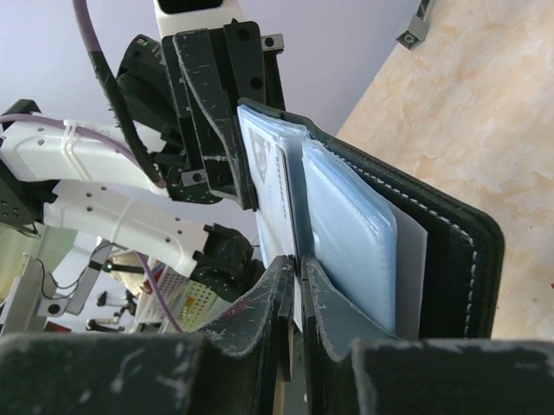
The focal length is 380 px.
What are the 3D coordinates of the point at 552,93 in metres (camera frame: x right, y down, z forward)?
(0.210, -0.087, 0.268)

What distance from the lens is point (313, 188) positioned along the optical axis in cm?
12.7

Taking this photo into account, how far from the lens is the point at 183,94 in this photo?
245 mm

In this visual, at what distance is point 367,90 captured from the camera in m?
0.656

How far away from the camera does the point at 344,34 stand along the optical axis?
658mm

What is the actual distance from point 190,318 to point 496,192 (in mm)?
889

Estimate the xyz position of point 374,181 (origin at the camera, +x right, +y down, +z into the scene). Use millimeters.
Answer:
(28, -8, 106)

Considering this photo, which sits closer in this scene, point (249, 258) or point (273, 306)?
point (273, 306)

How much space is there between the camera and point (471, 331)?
83 millimetres

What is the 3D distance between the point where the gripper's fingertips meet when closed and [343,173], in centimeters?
5.1

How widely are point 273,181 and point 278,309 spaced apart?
0.247ft

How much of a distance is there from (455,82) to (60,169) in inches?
17.48

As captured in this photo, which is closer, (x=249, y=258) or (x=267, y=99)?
(x=267, y=99)

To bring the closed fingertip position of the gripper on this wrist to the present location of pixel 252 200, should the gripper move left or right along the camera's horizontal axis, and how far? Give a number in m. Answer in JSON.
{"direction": "left", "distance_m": 0.021}

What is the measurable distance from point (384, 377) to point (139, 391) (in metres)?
0.021

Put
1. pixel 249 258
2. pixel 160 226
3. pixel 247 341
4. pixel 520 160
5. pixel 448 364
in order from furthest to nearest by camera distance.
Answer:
pixel 249 258 → pixel 160 226 → pixel 520 160 → pixel 247 341 → pixel 448 364

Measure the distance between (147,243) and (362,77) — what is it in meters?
0.480

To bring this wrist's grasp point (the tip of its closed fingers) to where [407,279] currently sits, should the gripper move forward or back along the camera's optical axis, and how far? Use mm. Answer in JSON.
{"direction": "back", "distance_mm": 53}

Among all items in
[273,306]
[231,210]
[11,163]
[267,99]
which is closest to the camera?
[273,306]

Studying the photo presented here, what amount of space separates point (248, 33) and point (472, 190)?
0.218 metres

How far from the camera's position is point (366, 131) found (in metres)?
0.578

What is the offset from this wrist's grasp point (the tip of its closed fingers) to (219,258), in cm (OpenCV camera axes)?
(-8.5, 4.9, 37.1)

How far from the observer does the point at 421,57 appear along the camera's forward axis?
51.1cm

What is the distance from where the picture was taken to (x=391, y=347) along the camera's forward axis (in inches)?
1.28

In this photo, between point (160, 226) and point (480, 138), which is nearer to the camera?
point (480, 138)

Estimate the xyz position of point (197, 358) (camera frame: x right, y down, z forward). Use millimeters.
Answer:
(-7, 13, 33)

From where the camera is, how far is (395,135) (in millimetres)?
482
